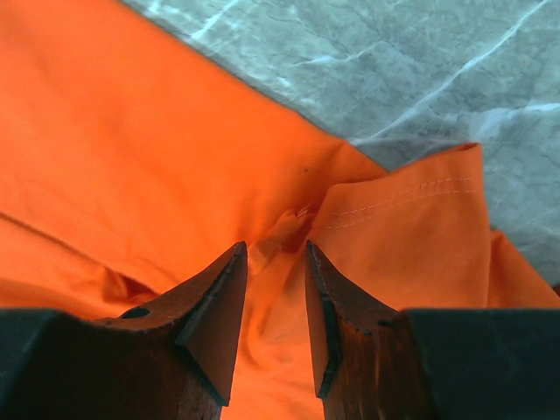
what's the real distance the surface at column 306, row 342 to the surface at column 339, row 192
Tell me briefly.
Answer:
About 0.087 m, straight-line.
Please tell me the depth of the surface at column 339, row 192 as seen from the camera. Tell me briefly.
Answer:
0.154 m or so.
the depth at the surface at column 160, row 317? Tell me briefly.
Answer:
Depth: 0.072 m.
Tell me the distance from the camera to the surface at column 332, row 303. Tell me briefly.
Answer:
0.083 m or so.
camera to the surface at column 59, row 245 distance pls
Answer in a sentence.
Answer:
The camera is 0.173 m from the surface at column 59, row 245.
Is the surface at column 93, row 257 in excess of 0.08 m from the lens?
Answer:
Yes
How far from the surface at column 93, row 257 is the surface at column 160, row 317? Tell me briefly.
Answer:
That's roughly 0.124 m.
